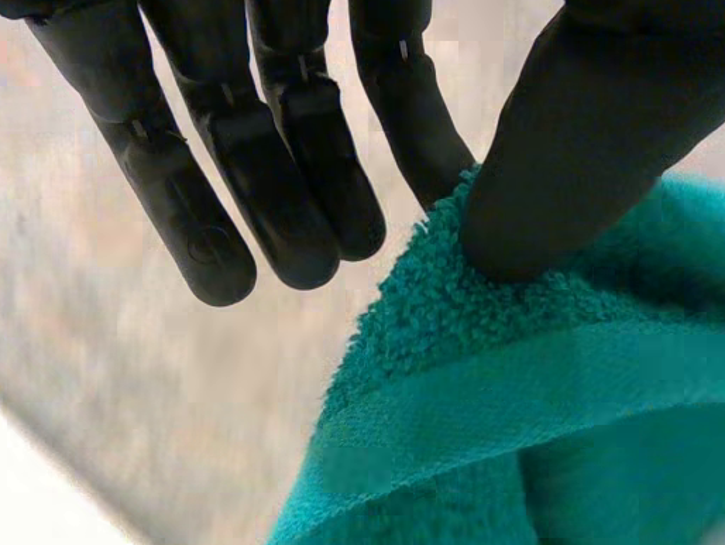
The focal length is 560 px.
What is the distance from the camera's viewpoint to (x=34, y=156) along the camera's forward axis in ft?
1.649

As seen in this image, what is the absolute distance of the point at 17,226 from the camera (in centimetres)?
49.8

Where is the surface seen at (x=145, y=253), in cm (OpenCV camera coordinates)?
(-19.6, -1.7, 50.4)

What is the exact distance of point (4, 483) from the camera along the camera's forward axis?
1.370 feet

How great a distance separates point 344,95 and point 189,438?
346 mm

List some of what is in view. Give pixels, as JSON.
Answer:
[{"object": "teal towel", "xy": [552, 429]}]

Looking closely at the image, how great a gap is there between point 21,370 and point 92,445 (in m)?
0.092

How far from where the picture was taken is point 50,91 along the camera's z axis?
50.6cm

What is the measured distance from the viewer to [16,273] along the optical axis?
49.6 cm

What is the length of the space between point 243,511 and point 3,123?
411mm

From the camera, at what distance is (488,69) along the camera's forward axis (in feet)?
1.746

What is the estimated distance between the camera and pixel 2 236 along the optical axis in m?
0.497

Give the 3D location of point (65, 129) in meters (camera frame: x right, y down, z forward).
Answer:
(-0.268, -0.129, 0.506)

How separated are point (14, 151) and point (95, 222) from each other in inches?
3.74

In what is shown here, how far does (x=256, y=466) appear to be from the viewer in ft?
1.638
